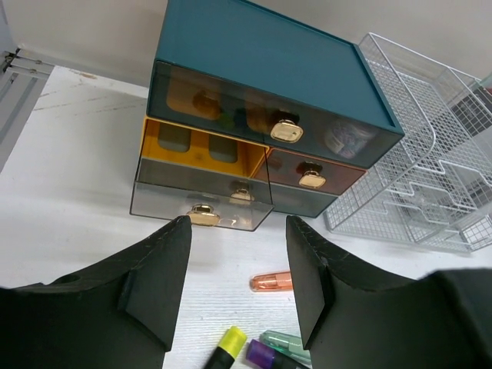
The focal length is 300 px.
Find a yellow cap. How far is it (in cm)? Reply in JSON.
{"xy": [233, 341], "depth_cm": 37.6}
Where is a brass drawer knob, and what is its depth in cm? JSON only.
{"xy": [202, 215], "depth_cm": 32.9}
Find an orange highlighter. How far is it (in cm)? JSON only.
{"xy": [272, 282], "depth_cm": 45.0}
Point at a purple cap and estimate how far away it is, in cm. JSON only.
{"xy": [260, 354], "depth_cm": 38.0}
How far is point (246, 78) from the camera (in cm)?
33.5
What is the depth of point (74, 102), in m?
0.524
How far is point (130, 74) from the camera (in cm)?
62.1
